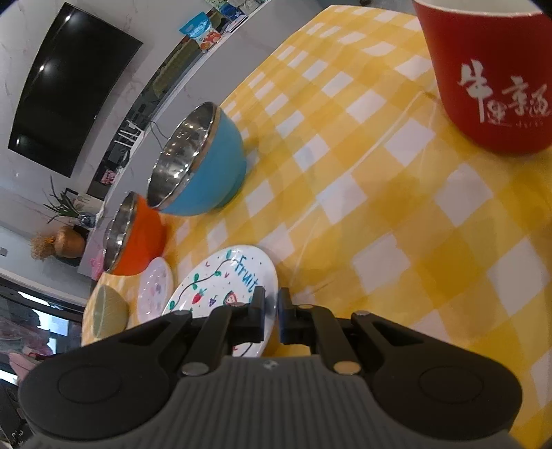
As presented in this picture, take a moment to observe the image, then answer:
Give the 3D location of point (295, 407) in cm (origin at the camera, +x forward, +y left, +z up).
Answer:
(4.4, -0.5, -3.6)

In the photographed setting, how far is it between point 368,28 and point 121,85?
1.67 meters

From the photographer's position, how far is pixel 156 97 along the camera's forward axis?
142.6 centimetres

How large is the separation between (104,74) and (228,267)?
165.4 cm

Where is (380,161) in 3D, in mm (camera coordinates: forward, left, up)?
(156, -71, 47)

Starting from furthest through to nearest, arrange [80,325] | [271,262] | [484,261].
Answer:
1. [80,325]
2. [271,262]
3. [484,261]

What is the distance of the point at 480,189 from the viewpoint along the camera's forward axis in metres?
0.10

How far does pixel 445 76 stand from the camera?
91mm

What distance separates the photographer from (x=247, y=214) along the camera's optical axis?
23.1 centimetres

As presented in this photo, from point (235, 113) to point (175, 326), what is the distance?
0.33 m

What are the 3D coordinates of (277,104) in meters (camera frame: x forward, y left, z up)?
(0.267, -0.006, 0.144)

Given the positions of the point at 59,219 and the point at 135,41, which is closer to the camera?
the point at 135,41

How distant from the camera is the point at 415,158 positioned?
0.14m

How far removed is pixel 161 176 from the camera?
0.890 ft

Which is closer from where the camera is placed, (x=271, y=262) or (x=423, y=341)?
(x=423, y=341)

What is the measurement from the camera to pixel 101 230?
1.78 meters

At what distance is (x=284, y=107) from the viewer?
254 millimetres

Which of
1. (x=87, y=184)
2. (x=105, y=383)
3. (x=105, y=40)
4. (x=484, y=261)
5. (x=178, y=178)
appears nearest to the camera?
(x=105, y=383)

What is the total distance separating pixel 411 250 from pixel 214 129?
170 mm

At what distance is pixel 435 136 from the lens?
0.13 meters

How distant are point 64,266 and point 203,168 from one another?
112.36 inches

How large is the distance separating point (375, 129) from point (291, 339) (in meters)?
0.15

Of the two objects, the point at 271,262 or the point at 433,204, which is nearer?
the point at 433,204
